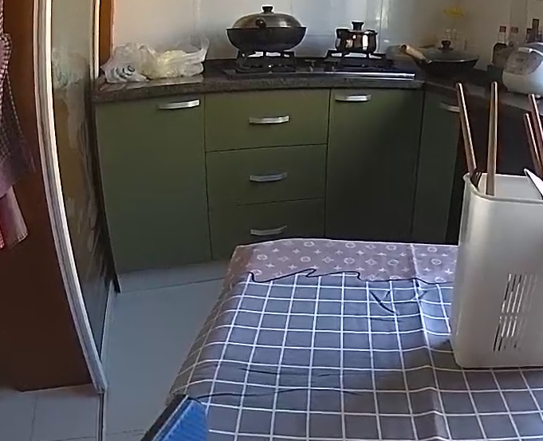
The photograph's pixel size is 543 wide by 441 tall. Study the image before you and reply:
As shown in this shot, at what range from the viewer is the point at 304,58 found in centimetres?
213.2

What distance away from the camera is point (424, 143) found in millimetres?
1912

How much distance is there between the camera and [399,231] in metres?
2.121

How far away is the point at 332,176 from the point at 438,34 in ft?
3.493

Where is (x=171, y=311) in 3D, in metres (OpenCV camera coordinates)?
(-0.384, 0.327, 1.804)

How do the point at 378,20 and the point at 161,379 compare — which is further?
the point at 378,20

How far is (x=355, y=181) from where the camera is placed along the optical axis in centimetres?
196.8

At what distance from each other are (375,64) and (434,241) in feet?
2.625

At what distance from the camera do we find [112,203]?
5.910 feet

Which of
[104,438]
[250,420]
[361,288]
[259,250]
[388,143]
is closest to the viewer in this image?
[250,420]

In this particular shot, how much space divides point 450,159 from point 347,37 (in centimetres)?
70.6

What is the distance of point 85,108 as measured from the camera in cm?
162.8

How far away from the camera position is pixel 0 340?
134.4cm

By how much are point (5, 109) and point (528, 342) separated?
1196 millimetres

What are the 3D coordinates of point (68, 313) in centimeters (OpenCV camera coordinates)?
(-59.0, 24.0, 129.6)

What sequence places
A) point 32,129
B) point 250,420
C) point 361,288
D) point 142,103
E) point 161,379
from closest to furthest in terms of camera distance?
point 250,420 < point 361,288 < point 32,129 < point 161,379 < point 142,103

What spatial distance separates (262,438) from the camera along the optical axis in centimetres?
33.0

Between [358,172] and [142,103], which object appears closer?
[142,103]

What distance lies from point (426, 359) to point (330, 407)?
0.336 feet

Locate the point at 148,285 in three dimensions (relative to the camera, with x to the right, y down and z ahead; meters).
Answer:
(-0.512, 0.253, 1.968)

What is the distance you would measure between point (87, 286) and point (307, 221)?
3.041 feet

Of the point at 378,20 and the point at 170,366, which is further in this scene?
the point at 378,20

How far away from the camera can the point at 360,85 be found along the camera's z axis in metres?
1.811
